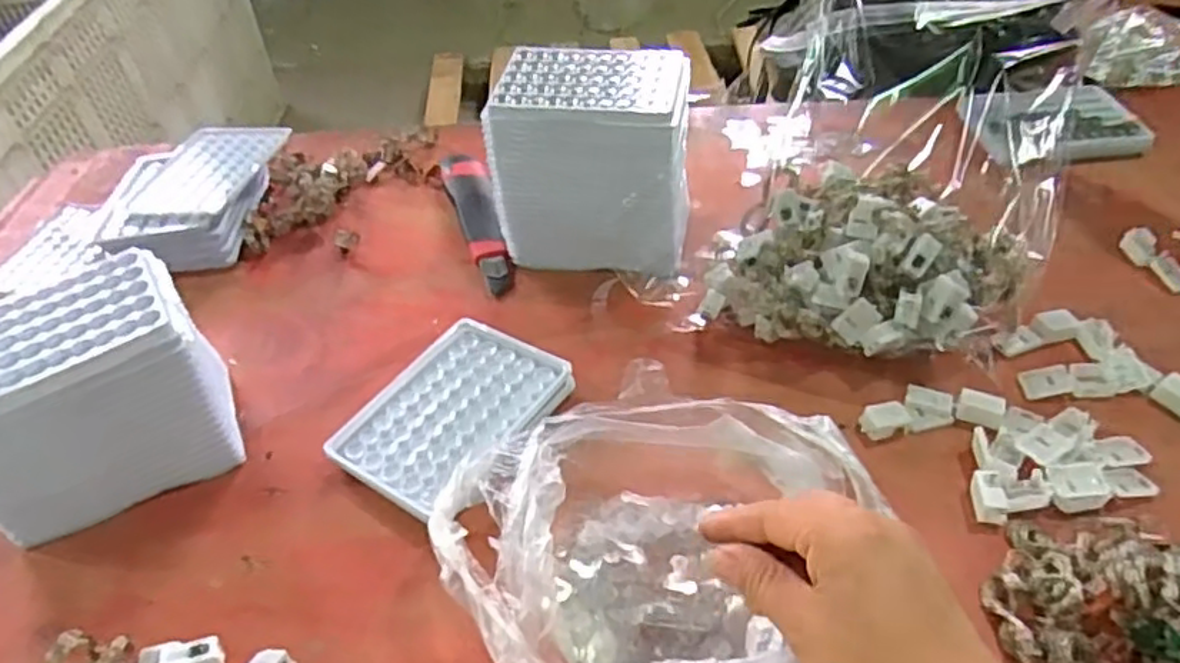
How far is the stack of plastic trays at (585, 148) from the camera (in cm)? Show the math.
Opposite edges: (585, 48), (585, 271)
Actual size across the line of sight ≈ 16.2 cm
Size in pixels = 271 - 48 = 223 px
Focal length ≈ 800 px
Distance from the camera = focal length · actual size / size in pixels = 800 · 16.2 / 223 = 58.1 cm
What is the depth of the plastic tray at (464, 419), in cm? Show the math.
Opposite edges: (374, 490), (532, 345)
Actual size across the line of sight ≈ 13.2 cm
Size in pixels = √((532 - 374)² + (490 - 345)²) = 214 px
Distance from the camera = focal length · actual size / size in pixels = 800 · 13.2 / 214 = 49.3 cm
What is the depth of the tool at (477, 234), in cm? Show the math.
Opposite edges: (458, 154), (500, 297)
Actual size across the line of sight ≈ 12.2 cm
Size in pixels = √((500 - 458)² + (297 - 154)²) = 149 px
Distance from the camera = focal length · actual size / size in pixels = 800 · 12.2 / 149 = 65.5 cm
